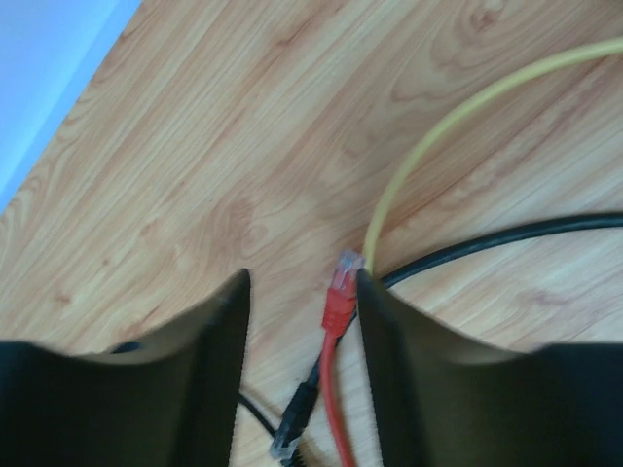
Operator: Tell me how far into the scene the surface at x=274, y=175 sits, measured from the camera.
[a] 0.647 meters [b] 0.118 meters [c] 0.367 meters [d] 0.208 meters
Robot: d
Operator: Work out how far the surface at x=509, y=334 is from the camera's viewpoint.
[a] 0.802 meters [b] 1.729 meters [c] 0.372 meters [d] 0.172 meters
Robot: d
Operator: What's the depth to the surface at x=348, y=272?
[a] 0.090 meters [b] 0.022 meters [c] 0.183 meters [d] 0.045 meters
Robot: c
